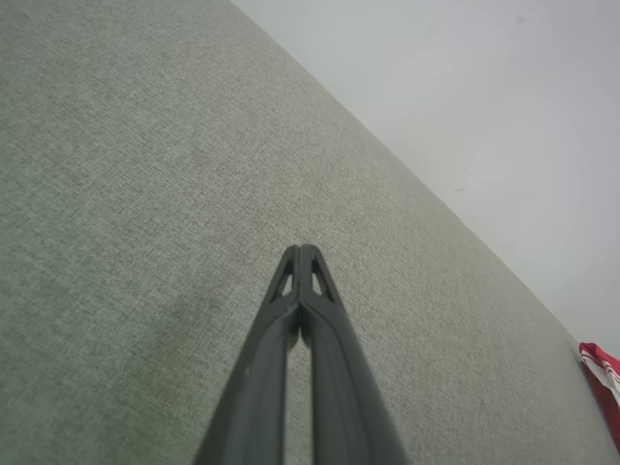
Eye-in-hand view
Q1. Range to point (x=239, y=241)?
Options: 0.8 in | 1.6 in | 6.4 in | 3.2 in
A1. 6.4 in

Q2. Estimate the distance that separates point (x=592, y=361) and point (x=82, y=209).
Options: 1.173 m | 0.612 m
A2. 0.612 m

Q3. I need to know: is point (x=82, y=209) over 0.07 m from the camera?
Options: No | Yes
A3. Yes

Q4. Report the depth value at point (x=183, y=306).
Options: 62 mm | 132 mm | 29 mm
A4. 132 mm

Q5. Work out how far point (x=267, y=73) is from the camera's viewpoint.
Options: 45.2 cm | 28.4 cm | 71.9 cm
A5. 28.4 cm

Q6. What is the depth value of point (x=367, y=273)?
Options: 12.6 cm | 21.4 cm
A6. 21.4 cm

